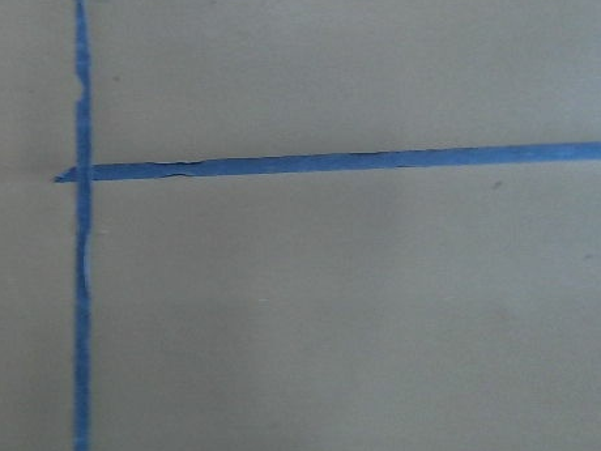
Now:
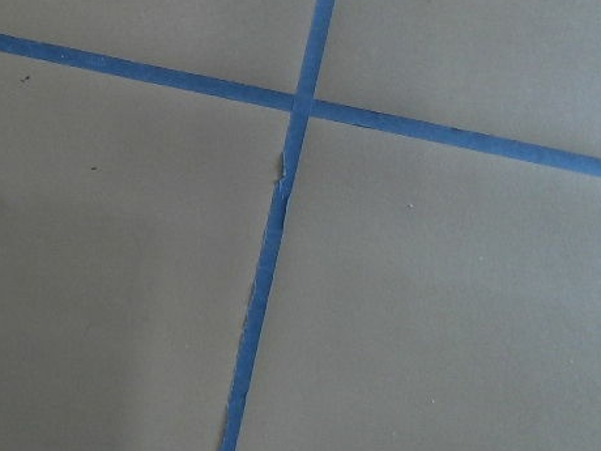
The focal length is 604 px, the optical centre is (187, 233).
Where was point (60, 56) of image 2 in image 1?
[523, 155]
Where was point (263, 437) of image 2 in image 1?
out of view
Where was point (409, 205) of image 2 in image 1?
out of view
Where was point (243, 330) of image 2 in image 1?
out of view
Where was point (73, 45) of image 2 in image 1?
[532, 140]
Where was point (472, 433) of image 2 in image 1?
out of view
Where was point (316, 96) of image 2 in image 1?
out of view
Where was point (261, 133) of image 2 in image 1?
out of view
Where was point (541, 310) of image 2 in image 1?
out of view
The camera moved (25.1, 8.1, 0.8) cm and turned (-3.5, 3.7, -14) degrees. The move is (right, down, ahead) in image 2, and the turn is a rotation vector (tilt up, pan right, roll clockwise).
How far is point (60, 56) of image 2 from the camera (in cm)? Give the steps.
Match in image 1: (523, 155)
Lens distortion: small
Corrected for the turn = (523, 155) rotated by (3.5, -3.7, 14) degrees = (489, 198)
Parallax in x = 489 - 60 = 429 px
Pixels from centre = 489 - 187 = 302 px
Depth = (focal length * move right - pixels from centre * move ahead) / parallax = (604 * 25.1 - 302 * 0.8) / 429 = (15160.4 - 241.6) / 429 = 14918.8 / 429 = 34.8 cm
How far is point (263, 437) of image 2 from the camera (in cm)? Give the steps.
Match in image 1: out of view, so can't triangulate
Depth by eye ≈ 34.7 cm
